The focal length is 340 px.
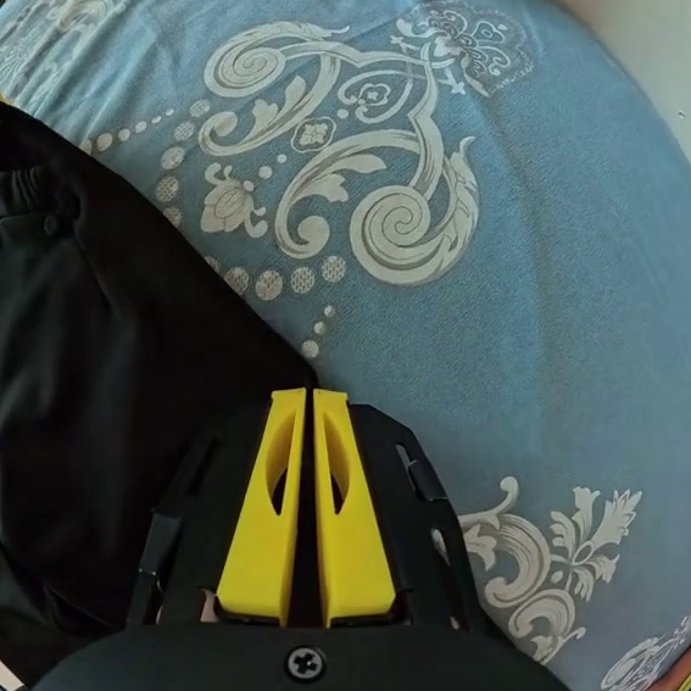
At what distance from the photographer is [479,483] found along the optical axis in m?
0.187

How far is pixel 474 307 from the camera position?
186mm

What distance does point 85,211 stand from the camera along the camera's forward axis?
0.158 metres

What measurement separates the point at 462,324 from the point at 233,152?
0.538 feet

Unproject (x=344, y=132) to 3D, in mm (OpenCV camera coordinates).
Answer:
(2, -126, 183)

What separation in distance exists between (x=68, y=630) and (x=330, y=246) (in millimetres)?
322

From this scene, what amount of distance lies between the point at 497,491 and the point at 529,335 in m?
0.095

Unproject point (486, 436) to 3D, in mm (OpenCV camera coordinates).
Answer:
(84, 51, 187)

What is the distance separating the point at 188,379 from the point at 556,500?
24.3 centimetres

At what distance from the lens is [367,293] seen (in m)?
0.184

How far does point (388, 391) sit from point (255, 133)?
0.170 meters

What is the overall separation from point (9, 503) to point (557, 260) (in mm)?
382

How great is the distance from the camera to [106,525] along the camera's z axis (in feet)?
0.531

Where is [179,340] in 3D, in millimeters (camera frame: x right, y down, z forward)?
(-88, -5, 169)

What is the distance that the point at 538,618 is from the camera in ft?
0.624

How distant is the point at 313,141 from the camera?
0.183 metres

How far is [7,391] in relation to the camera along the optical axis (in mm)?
154

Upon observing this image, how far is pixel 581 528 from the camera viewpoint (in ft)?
0.624
